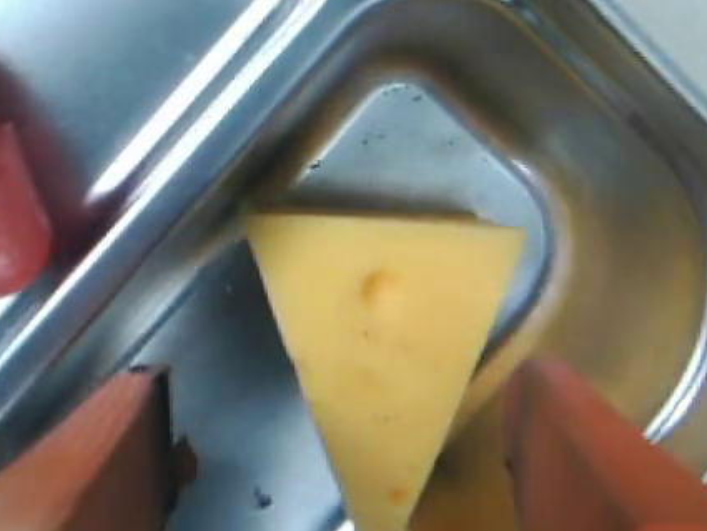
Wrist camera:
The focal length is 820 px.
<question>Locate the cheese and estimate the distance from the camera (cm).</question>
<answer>(386, 342), 15.4 cm</answer>
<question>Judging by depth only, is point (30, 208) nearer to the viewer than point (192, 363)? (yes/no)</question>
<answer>Yes</answer>
